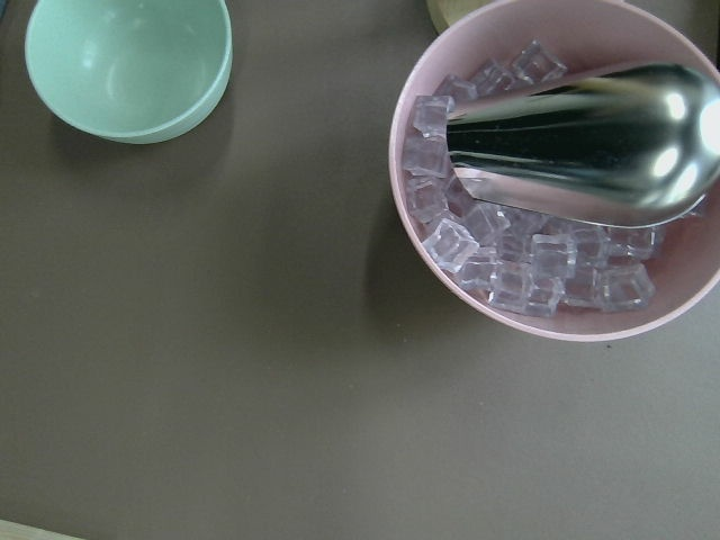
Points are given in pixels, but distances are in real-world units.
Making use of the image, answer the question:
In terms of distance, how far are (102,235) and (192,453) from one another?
168mm

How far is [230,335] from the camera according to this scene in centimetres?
36.6

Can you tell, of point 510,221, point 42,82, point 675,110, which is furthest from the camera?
point 42,82

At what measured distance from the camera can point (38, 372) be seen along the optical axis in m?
0.362

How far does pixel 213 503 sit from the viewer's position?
13.76 inches

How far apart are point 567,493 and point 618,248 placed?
0.169 meters

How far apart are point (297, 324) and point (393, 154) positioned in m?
0.146

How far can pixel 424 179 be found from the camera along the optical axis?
32.1 cm

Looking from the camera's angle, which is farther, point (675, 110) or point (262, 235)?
point (262, 235)

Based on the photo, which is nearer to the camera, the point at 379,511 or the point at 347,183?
the point at 379,511

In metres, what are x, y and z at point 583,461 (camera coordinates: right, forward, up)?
(0.151, 0.353, -0.132)

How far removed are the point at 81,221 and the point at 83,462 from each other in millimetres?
169

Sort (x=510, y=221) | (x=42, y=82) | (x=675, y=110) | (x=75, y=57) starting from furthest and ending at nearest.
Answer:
(x=75, y=57), (x=42, y=82), (x=510, y=221), (x=675, y=110)

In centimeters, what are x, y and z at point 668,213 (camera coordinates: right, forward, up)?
(16.7, 28.3, 3.0)

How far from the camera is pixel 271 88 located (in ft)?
1.291

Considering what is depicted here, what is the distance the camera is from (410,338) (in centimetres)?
36.6

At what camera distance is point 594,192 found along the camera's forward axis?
0.280 meters

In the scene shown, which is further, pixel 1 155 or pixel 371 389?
pixel 1 155

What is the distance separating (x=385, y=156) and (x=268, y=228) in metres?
0.101

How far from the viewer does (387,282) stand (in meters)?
0.372

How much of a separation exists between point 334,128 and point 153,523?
0.303m

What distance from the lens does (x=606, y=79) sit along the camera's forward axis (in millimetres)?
279

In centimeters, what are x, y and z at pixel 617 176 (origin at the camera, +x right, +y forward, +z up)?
(13.4, 27.4, 4.9)
